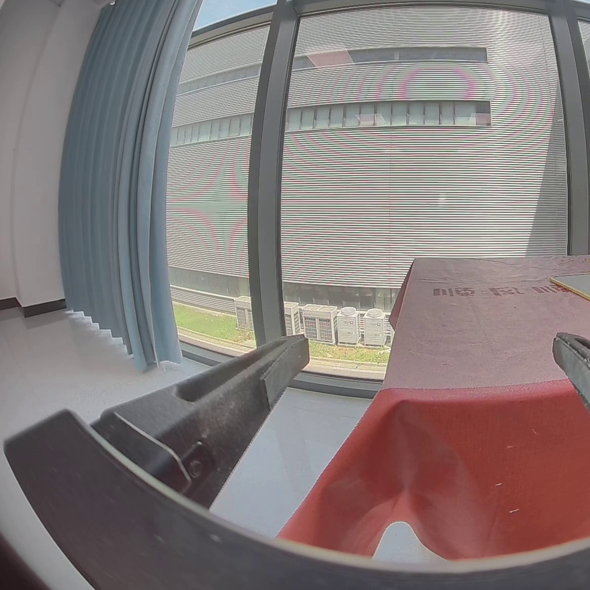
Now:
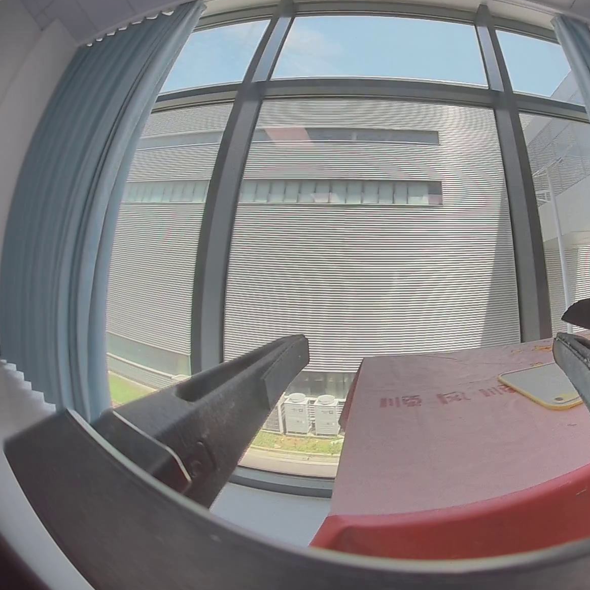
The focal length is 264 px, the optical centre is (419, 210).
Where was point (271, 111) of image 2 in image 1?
[310, 31]
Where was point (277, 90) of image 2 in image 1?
[313, 5]
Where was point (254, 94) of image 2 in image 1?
[290, 13]
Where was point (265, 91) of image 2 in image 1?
[301, 9]
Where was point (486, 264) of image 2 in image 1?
[534, 186]
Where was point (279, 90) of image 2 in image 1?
[316, 5]
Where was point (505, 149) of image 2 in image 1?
[562, 62]
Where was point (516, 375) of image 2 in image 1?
[568, 281]
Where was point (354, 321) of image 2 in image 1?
[404, 234]
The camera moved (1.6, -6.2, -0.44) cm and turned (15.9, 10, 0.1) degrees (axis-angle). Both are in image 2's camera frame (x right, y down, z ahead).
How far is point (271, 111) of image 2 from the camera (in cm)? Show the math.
In image 1: (310, 31)
Lens distortion: too large to triangulate
Estimated depth ≈ 133.8 cm
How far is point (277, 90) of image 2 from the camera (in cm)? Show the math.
In image 1: (313, 5)
Lens distortion: too large to triangulate
Estimated depth ≈ 131.9 cm
